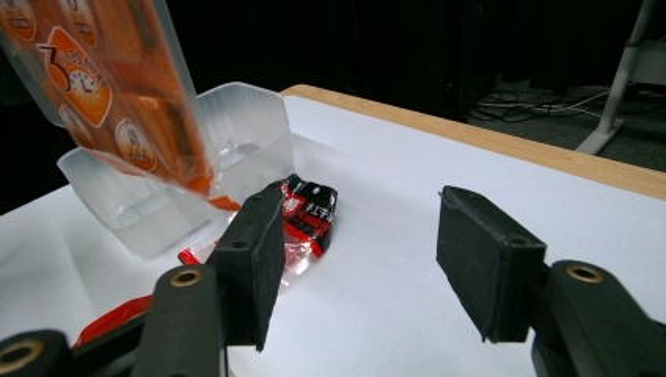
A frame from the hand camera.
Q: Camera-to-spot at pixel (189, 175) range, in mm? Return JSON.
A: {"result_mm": 229}
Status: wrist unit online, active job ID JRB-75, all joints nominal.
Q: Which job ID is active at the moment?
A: JRB-75
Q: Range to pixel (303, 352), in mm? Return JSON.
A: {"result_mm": 249}
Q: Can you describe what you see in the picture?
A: An open black gripper is over a white tabletop with a wooden edge, with a clear plastic container, an orange package and red and black packaging on the left.
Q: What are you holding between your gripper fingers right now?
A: Nothing, the gripper is open.
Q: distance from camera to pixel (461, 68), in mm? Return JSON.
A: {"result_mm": 1562}
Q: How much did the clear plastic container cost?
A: I can't tell its price from the photo.
